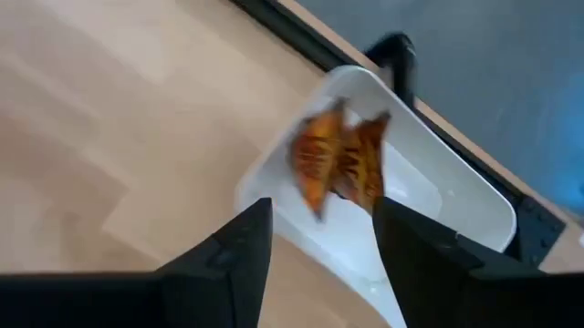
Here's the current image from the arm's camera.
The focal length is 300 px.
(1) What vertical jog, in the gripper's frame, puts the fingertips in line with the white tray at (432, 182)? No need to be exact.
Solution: 7 cm down
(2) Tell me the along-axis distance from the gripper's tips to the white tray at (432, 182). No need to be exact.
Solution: 19 cm
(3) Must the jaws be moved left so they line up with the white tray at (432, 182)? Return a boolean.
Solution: False
